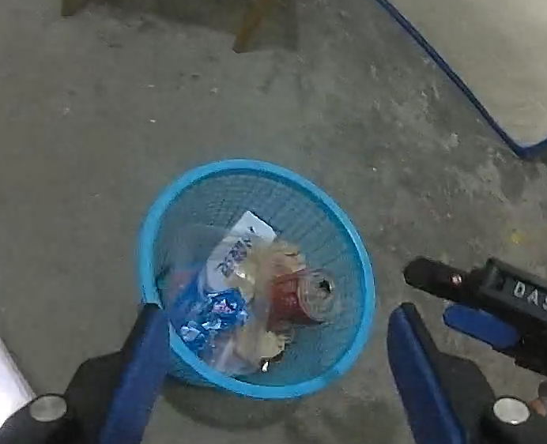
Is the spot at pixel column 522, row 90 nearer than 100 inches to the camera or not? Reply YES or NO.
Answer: YES
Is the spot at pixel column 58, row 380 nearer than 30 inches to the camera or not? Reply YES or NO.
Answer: YES
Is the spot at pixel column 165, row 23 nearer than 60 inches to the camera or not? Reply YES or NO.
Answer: YES
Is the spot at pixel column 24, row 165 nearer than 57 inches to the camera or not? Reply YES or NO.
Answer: YES
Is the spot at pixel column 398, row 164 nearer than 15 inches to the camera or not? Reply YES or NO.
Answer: NO
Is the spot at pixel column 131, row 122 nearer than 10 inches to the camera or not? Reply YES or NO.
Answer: NO
